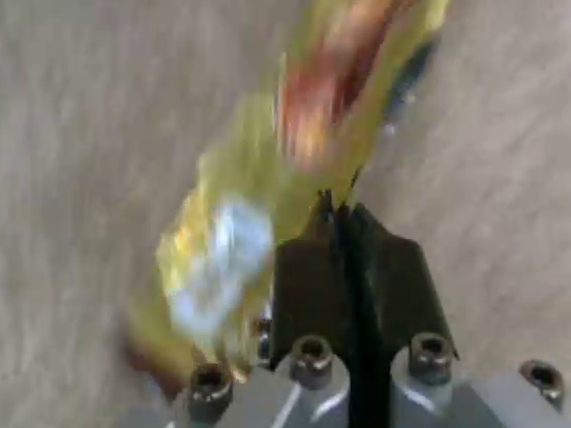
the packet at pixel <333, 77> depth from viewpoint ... 0.17 metres.
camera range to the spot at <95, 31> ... 0.18 metres.
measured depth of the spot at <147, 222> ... 0.16 metres.
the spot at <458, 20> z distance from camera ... 0.19 metres.
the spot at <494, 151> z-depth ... 0.17 metres.
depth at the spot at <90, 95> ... 0.17 metres.
